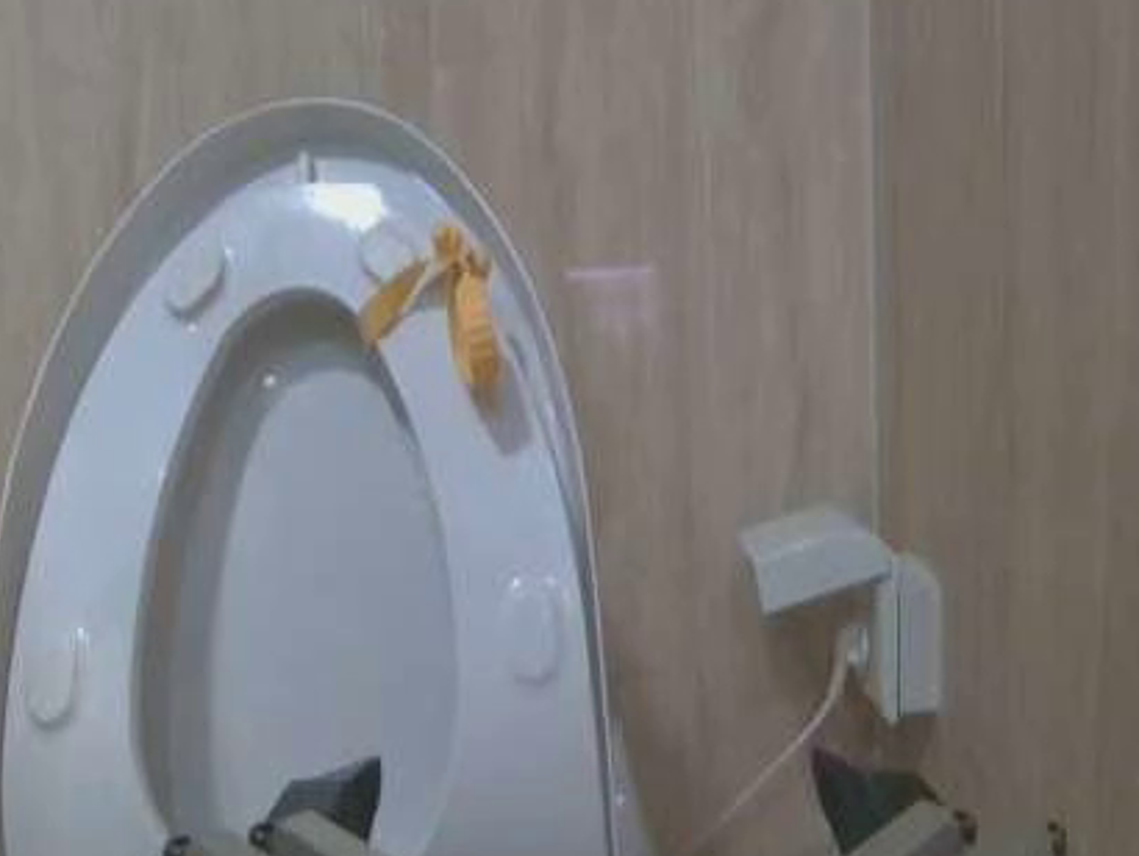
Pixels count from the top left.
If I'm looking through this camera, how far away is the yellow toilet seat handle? 57.1 centimeters
